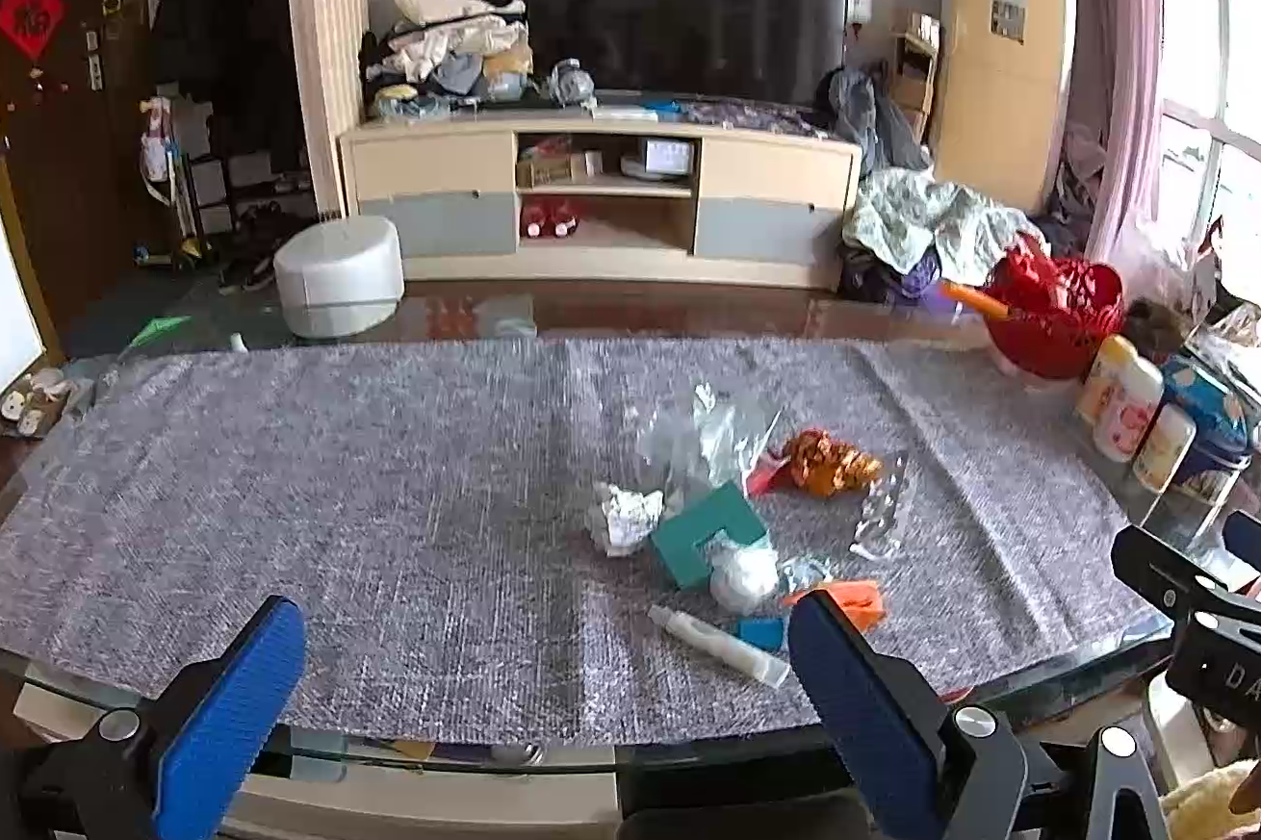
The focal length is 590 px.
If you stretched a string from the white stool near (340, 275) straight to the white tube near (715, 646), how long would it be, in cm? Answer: Around 119.7 centimetres.
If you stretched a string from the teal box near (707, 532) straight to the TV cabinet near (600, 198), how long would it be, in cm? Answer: Around 161.7 centimetres.
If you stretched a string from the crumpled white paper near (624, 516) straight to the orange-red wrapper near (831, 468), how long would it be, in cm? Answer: Around 16.1 centimetres.
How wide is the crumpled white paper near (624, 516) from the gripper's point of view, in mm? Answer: I'd put it at 40 millimetres.
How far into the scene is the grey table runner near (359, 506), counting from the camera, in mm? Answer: The depth is 395 millimetres.
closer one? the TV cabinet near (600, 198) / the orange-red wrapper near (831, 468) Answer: The orange-red wrapper, it seems.
